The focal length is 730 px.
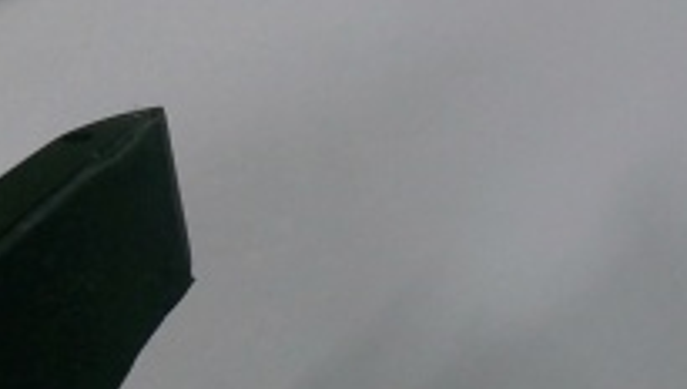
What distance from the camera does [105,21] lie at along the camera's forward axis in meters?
0.19

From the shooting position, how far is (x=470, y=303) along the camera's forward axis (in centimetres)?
14.0

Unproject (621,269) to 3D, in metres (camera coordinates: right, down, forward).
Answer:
(0.056, 0.015, 0.140)

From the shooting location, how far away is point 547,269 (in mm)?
142

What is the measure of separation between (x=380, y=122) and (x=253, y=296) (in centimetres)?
4.8

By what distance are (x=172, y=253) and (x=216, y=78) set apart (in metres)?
0.09

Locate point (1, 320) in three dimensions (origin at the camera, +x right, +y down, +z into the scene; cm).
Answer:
(-2.8, 1.1, 6.8)

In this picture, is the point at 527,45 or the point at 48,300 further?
the point at 527,45

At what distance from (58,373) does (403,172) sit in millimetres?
95

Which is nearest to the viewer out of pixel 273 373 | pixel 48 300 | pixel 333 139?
pixel 48 300

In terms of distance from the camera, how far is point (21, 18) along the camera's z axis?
0.20 meters

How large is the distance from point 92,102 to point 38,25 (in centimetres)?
3.1

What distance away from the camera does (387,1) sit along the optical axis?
18.7 cm

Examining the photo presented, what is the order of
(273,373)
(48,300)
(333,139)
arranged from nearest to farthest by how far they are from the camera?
(48,300)
(273,373)
(333,139)

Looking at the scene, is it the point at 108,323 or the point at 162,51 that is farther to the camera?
the point at 162,51

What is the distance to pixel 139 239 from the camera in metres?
0.09

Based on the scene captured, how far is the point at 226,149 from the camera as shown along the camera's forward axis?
0.546ft

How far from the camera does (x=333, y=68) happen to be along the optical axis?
177 millimetres

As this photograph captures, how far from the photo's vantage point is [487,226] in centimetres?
14.9

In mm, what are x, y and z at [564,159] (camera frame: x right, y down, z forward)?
(49, -8, 155)

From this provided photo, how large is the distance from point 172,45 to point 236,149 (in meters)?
0.04
